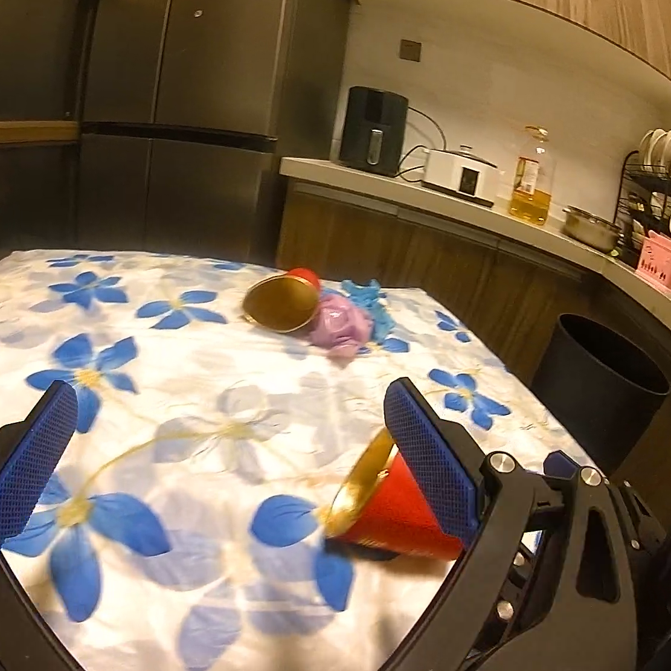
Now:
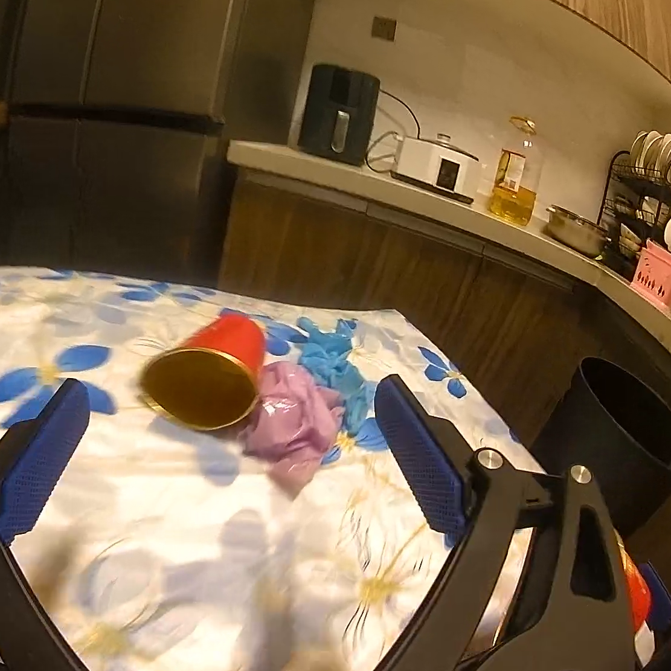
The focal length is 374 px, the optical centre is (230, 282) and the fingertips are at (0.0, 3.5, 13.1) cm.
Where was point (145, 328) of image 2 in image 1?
[236, 284]
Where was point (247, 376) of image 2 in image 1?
[313, 296]
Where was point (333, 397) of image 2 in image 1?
[366, 314]
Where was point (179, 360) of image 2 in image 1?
[270, 287]
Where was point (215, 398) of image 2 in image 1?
[291, 312]
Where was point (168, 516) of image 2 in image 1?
[266, 372]
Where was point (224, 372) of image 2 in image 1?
[299, 293]
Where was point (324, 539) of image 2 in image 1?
[362, 390]
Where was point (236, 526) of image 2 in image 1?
[307, 378]
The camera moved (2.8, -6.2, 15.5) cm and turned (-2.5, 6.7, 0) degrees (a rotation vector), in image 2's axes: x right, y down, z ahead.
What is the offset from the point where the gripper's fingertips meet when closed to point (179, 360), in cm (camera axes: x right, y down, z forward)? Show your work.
Match in image 1: (270, 287)
Lens distortion: small
Without the rotation = (270, 287) rotated by (2.5, -6.7, 0) degrees = (226, 271)
Disparity in y = 271 - 360 = -89 px
Pixels from centre = 271 - 282 = -11 px
Depth = (focal length * move down - pixels from centre * move ahead) / disparity = (374 * (-6.2) - (-11) * 15.5) / (-89) = (-2318.8 - (-170.5)) / (-89) = -2148.3 / (-89) = 24.1 cm
Right of the camera = (x - centre x) * depth / focal length = (179 - 230) * 24.1 / 374 = -3.3 cm
Down from the camera = (y - centre y) * depth / focal length = (360 - 282) * 24.1 / 374 = 5.0 cm
Offset = (right, down, depth) - fingertips = (-3.3, 5.0, 24.1) - (0.0, 3.5, 13.1) = (-3.3, 1.5, 11.0) cm
Would closing now pinch that exact spot? no
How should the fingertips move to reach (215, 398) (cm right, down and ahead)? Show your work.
Match in image 1: (291, 312)
Lens distortion: small
Without the rotation = (291, 312) rotated by (2.5, -6.7, 0) degrees = (247, 295)
Disparity in y = 295 - 398 = -103 px
Pixels from centre = 295 - 282 = 13 px
Depth = (focal length * move down - pixels from centre * move ahead) / disparity = (374 * (-6.2) - 13 * 15.5) / (-103) = (-2318.8 - 201.5) / (-103) = -2520.3 / (-103) = 24.5 cm
Right of the camera ≈ -1.0 cm
Down from the camera ≈ 7.9 cm
Offset = (right, down, depth) - fingertips = (-1.0, 7.9, 24.5) - (0.0, 3.5, 13.1) = (-1.0, 4.4, 11.4) cm
Would closing now pinch that exact spot? no
